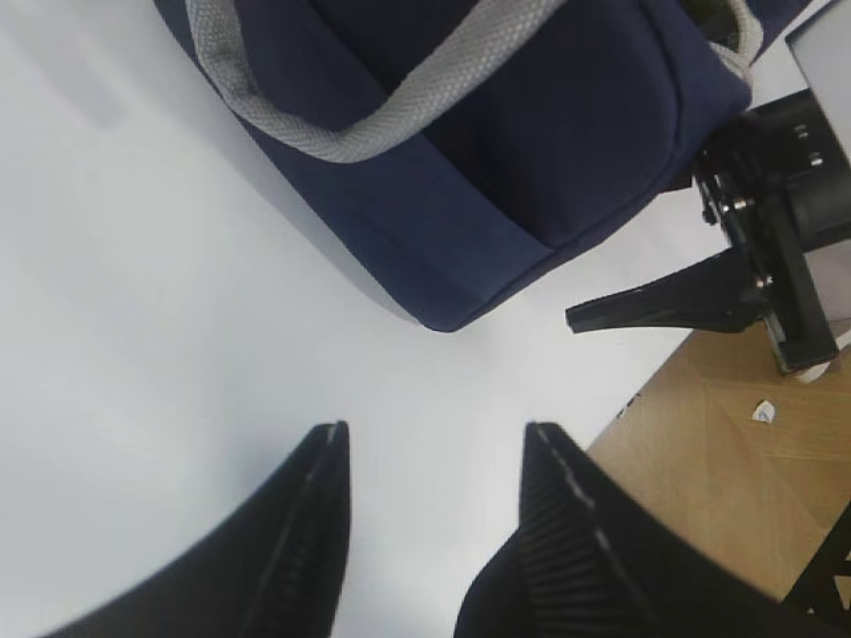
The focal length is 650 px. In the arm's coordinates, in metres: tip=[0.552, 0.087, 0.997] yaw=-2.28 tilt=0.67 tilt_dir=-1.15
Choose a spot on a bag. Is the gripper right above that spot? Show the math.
Bag: at (536, 120)
Spot straight below the gripper: (290, 462)
Offset right in the picture ≈ 0.050 m
Offset up in the picture ≈ 0.109 m
Picture right, in the arm's axes = (cos(yaw), sin(yaw)) = (cos(-2.28), sin(-2.28)) = (-0.651, -0.759)
Picture up, in the arm's axes = (-sin(yaw), cos(yaw)) = (0.759, -0.651)
Move = offset right × picture right + offset up × picture up = 0.050 × (-0.651, -0.759) + 0.109 × (0.759, -0.651) = (0.050, -0.109) m
New position = tip + move = (0.552, 0.087) + (0.050, -0.109) = (0.602, -0.022) m
Distance to move = √(0.050² + (-0.109)²) = 0.120 m
Lined up (within 0.02 m)? 0.120 ≥ 0.02, so no
